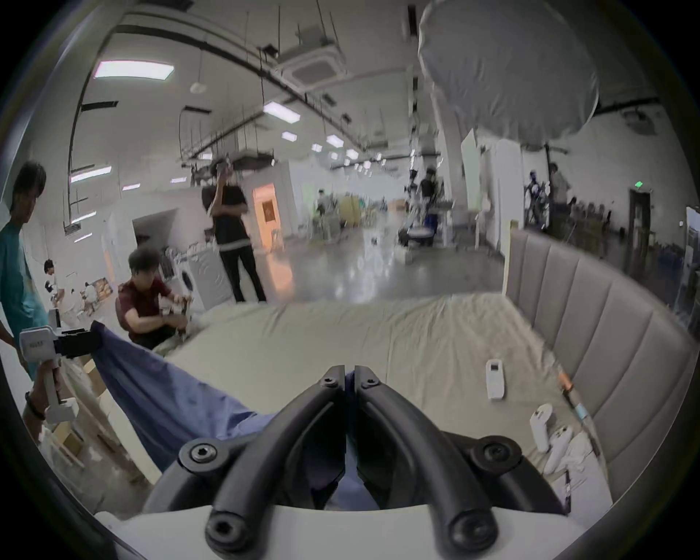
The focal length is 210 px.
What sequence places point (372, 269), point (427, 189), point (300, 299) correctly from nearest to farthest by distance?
1. point (300, 299)
2. point (372, 269)
3. point (427, 189)

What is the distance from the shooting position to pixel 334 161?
22.242 feet

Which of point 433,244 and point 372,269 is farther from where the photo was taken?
point 433,244

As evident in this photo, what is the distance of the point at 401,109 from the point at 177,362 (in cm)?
873.7

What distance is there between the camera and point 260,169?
6.635 meters

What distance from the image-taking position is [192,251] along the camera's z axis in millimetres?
2294

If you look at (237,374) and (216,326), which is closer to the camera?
(237,374)

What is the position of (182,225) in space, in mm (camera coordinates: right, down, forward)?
(-5816, -1908, 5463)

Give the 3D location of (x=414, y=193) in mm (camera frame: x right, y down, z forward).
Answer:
(1210, -1625, 3559)

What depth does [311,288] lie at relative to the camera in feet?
9.315

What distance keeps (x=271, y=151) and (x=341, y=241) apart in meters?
4.853

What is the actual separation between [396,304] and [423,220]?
3358 millimetres

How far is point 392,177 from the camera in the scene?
6.664 meters

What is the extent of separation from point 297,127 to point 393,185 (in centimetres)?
413.5

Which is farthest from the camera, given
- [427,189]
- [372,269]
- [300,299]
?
[427,189]

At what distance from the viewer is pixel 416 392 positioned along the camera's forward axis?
0.528 meters

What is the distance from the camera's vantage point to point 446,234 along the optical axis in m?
3.982

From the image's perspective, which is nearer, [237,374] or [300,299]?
[237,374]

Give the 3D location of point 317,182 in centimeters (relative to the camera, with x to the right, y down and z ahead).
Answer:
(-121.9, -361.1, 705.0)

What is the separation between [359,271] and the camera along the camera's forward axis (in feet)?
10.497

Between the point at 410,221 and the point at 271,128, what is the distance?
6533 millimetres

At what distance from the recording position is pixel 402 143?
6.241 metres

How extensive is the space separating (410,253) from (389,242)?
1517 mm
